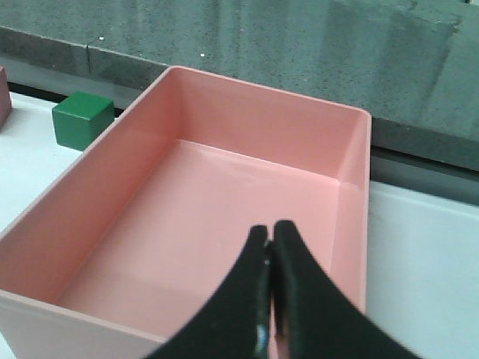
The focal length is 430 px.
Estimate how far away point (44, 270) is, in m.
0.331
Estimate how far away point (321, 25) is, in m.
0.736
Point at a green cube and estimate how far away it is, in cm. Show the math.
Location: (81, 117)
Edge pixels: (56, 140), (101, 97)
Size in pixels = sqrt((101 - 56)^2 + (140 - 97)^2) = 62 px
True size: about 7.3 cm
Distance from the camera = focal length * true size / size in pixels = 430 * 7.3 / 62 = 50.6 cm
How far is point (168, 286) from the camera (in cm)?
38.0
